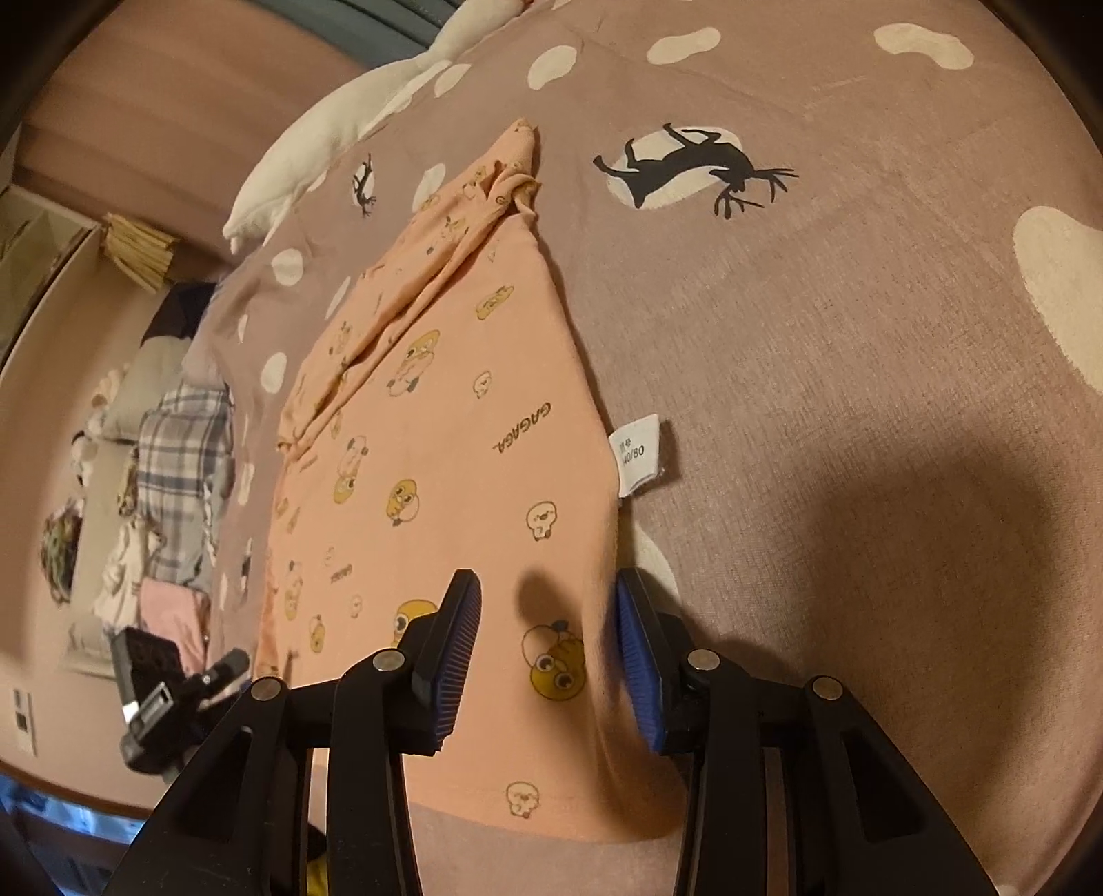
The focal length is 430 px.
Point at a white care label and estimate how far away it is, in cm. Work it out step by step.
Pixel: (637, 460)
Endpoints: (615, 460), (659, 452)
Size in pixels = sqrt((659 - 615)^2 + (460 - 452)^2) = 45 px
Actual size: about 1.3 cm
Depth = focal length * actual size / size in pixels = 430 * 1.3 / 45 = 12.4 cm
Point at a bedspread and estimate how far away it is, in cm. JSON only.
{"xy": [862, 413], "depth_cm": 8.0}
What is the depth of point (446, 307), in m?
0.231
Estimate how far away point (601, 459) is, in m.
0.123
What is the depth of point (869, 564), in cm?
7.1
